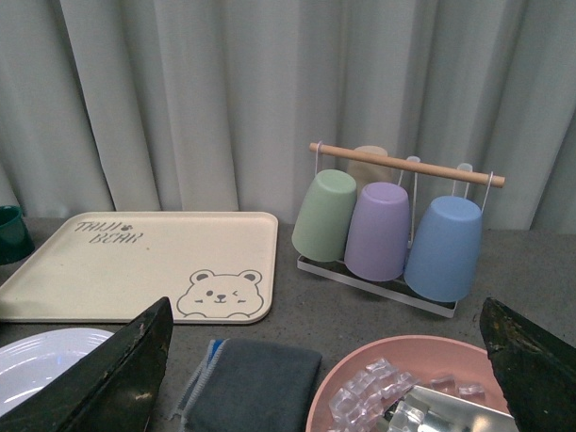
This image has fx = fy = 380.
Q: How far into the scene is pixel 2,74, counting from the camera?
A: About 57.7 cm
Q: Would you say pixel 156,109 or pixel 150,358 is farther from the camera?
A: Pixel 156,109
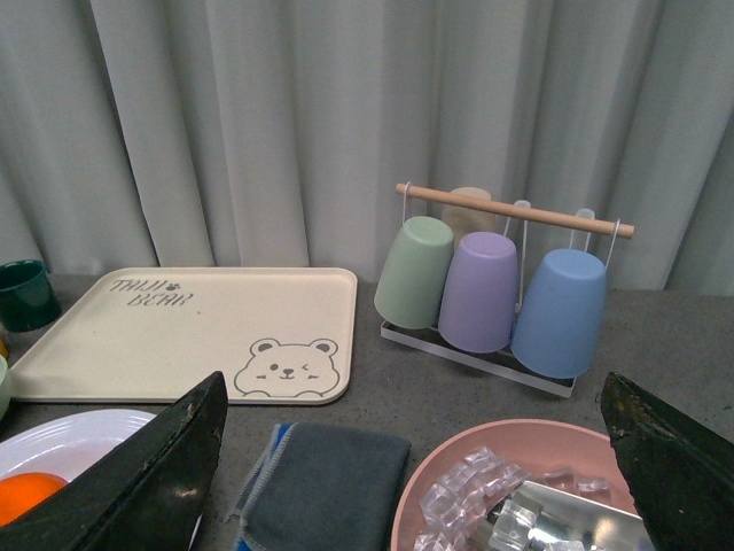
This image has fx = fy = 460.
Q: How far into the scene is pixel 265,188, counting from the camera?
A: About 62.3 cm
Q: Would you say pixel 492,119 or pixel 102,404 is farther from the camera?
A: Pixel 492,119
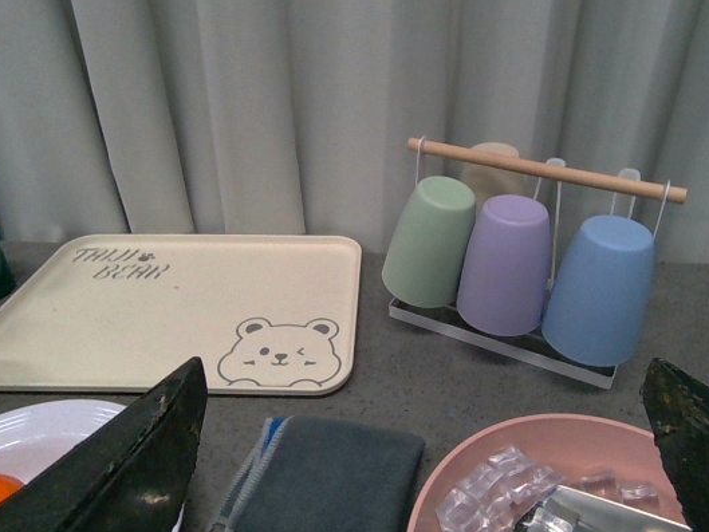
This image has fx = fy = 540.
Q: How far into the scene is pixel 381,331, counting from the camera?
A: About 56.5 cm
Q: Would you say pixel 544,434 or pixel 465,95 is farther from the camera?
A: Pixel 465,95
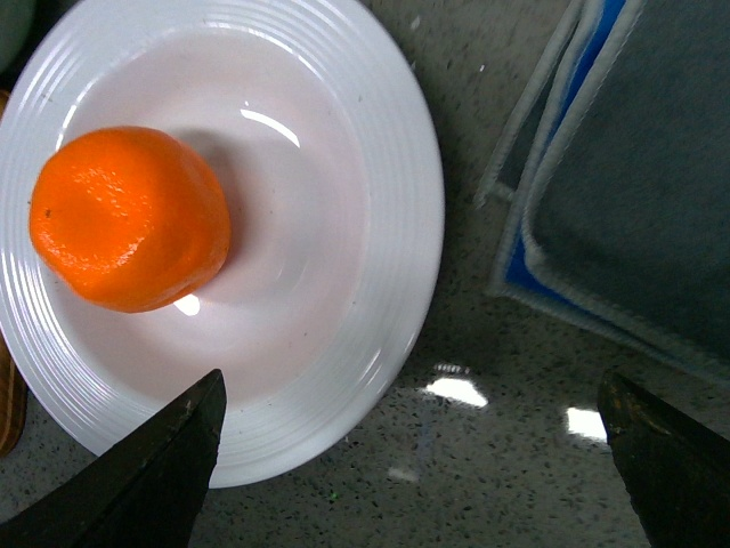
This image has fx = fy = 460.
Q: How far into the scene is pixel 31,127, counting from the camera?
A: About 21.6 cm
Q: Would you say pixel 19,212 or pixel 197,409 is farther from the camera?
A: Pixel 19,212
